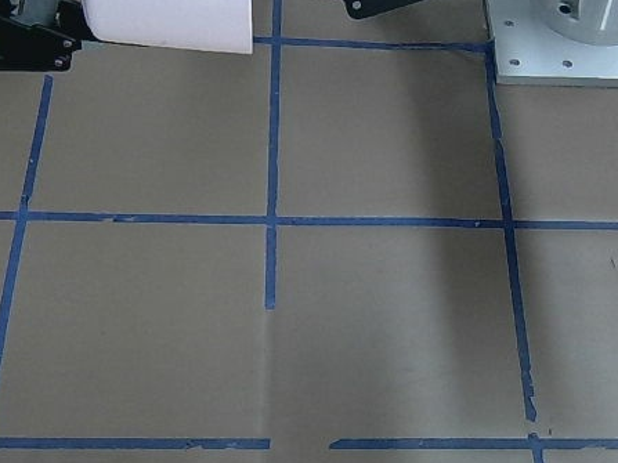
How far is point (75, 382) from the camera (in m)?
0.873
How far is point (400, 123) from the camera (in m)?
1.039
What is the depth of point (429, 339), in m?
0.907
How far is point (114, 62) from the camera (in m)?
1.063
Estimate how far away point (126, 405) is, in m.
0.868
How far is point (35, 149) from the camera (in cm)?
99.8
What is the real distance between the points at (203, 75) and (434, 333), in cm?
39.5
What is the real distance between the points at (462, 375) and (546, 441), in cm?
9.7
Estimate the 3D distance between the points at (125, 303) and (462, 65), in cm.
46.7
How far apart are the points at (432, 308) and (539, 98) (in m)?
0.299
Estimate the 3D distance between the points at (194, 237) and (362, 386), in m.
0.228
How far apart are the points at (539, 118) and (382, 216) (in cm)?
22.0
